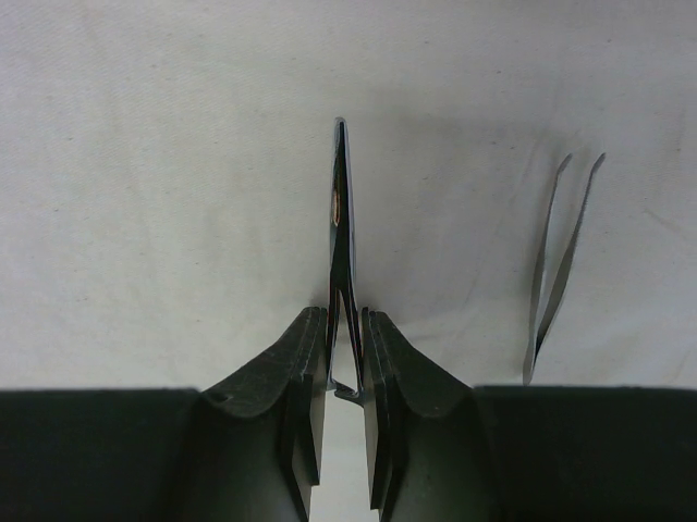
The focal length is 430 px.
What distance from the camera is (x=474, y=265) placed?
14.3 cm

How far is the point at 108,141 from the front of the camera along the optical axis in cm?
11.4

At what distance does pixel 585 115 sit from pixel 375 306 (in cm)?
8.6

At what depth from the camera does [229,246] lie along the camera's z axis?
0.135 meters

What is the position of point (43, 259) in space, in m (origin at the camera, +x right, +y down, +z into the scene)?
(-0.096, 0.000, 0.134)

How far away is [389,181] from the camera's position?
0.407 feet

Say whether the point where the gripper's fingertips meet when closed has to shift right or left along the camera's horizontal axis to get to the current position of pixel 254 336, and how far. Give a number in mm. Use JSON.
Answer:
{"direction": "left", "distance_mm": 31}

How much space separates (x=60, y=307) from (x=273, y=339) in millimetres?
74

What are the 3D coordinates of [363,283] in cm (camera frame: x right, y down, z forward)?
(0.6, 0.8, 14.6)

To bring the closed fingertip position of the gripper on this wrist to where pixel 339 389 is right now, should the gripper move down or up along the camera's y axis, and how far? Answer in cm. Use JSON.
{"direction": "down", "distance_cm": 3.4}

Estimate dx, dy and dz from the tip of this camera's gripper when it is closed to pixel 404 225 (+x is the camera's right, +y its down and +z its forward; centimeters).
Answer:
(2.1, -2.9, -1.6)

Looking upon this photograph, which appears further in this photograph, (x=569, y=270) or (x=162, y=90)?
(x=569, y=270)

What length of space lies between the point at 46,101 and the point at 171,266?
2.20 inches

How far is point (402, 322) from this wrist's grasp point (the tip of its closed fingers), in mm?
25

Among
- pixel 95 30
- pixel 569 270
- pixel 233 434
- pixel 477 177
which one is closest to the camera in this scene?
pixel 233 434

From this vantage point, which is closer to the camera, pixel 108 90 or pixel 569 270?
pixel 108 90

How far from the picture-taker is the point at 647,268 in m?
0.148

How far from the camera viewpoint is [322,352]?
0.366 feet

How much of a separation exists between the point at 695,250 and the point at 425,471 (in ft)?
0.487

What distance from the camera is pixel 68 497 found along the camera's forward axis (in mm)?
28

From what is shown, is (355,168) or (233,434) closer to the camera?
(233,434)

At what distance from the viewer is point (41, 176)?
11.8 cm

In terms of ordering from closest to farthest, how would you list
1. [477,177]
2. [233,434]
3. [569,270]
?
[233,434] → [477,177] → [569,270]

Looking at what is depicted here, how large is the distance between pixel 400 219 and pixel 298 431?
8.1cm

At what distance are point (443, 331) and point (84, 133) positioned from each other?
5.16 inches

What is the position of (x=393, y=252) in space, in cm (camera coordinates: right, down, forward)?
(1.5, -0.2, 13.9)

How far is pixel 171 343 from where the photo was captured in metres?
0.158
